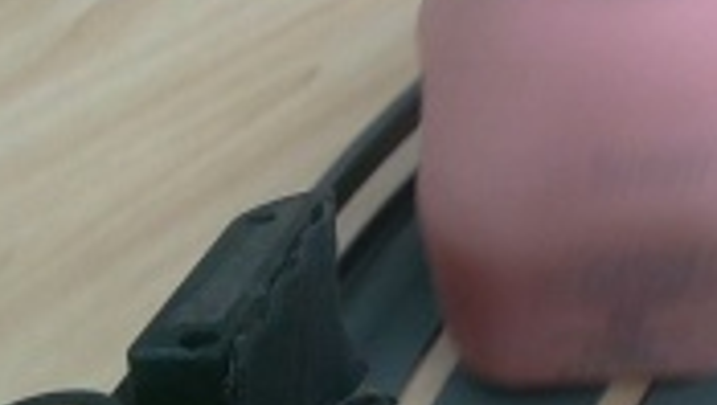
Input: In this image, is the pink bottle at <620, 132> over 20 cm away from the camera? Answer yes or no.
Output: No.
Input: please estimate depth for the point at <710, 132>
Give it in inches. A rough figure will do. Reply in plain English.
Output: From the viewpoint of this photo, the point at <710, 132> is 5 in away.
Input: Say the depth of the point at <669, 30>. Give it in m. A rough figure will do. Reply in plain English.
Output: Relative to the camera, the point at <669, 30> sits at a depth of 0.13 m.
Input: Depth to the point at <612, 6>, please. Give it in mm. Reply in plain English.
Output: Along the camera's viewing axis, the point at <612, 6> is 127 mm out.
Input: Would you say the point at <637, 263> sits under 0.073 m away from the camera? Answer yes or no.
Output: No.
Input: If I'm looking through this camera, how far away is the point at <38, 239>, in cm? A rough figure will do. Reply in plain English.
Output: The distance between the lens and the point at <38, 239> is 24 cm.
